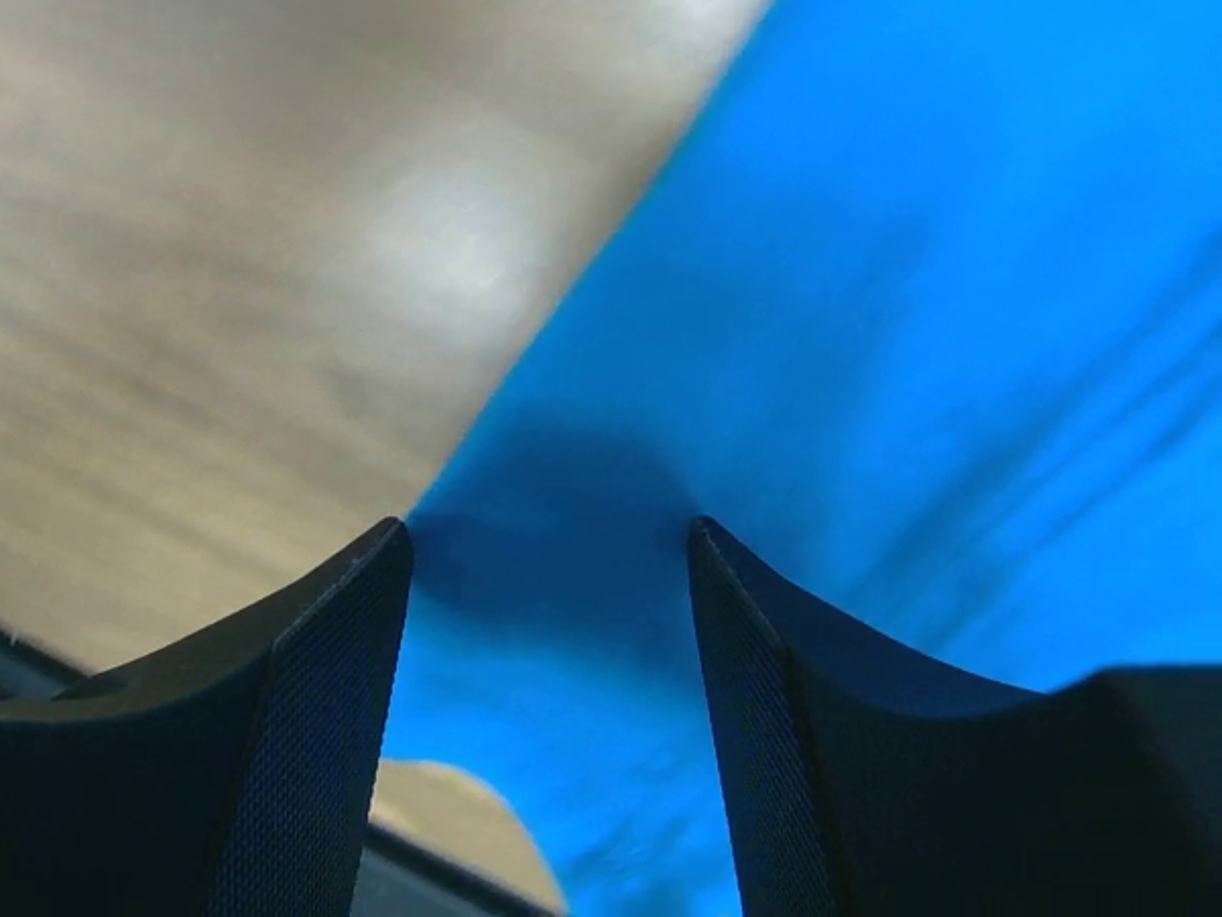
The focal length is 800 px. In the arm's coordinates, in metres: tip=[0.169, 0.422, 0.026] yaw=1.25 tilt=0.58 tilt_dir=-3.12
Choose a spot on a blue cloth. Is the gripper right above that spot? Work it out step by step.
Blue cloth: at (897, 247)
Going straight down, the gripper lands at: (557, 516)
Offset right in the image ≈ 0.058 m
Offset up in the image ≈ 0.054 m
Image right, in the arm's axes = (cos(yaw), sin(yaw)) = (cos(1.25), sin(1.25)) = (0.315, 0.949)
Image up, in the arm's axes = (-sin(yaw), cos(yaw)) = (-0.949, 0.315)
Move = offset right × image right + offset up × image up = 0.058 × (0.315, 0.949) + 0.054 × (-0.949, 0.315) = (-0.033, 0.072) m
Goal = tip + move = (0.169, 0.422) + (-0.033, 0.072) = (0.136, 0.494) m
Length of the move = √((-0.033)² + 0.072²) = 0.079 m
Lined up (within 0.02 m)? 0.079 ≥ 0.02, so no
